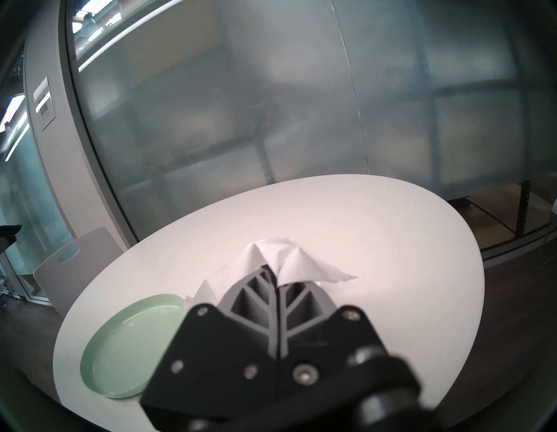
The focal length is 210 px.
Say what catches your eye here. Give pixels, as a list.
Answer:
- napkin [281, 260]

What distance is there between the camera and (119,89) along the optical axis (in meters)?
0.933

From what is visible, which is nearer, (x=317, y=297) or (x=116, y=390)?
(x=317, y=297)

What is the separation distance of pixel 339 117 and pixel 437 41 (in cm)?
53.0

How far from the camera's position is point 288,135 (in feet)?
3.016

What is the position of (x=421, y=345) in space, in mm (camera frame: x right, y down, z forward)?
(148, 132, 182)

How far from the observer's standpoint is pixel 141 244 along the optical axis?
2.352 ft

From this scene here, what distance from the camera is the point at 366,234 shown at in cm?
39.6

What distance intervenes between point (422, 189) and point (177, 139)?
3.442 feet

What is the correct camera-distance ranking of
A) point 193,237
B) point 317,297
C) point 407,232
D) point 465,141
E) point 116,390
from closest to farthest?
point 317,297 < point 116,390 < point 407,232 < point 193,237 < point 465,141

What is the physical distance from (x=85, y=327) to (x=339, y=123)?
1028 millimetres

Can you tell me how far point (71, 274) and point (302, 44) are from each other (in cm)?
143.2

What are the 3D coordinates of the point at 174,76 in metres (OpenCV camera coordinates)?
(-0.464, -0.636, 0.887)

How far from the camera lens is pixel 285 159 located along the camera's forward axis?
3.186ft

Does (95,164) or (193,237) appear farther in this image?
(95,164)

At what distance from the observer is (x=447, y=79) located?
27.88 inches

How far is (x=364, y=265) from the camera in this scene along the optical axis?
320mm

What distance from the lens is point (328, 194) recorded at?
65.1cm
